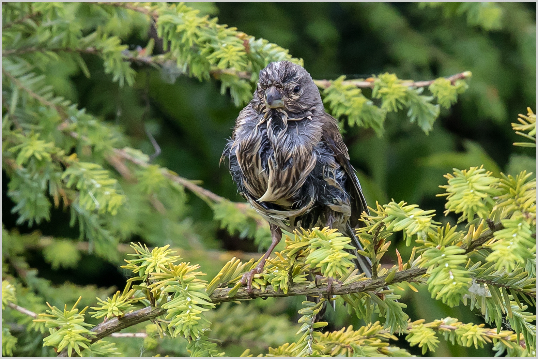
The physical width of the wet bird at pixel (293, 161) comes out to 2.5 in.
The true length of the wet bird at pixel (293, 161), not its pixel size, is 4.8 in.
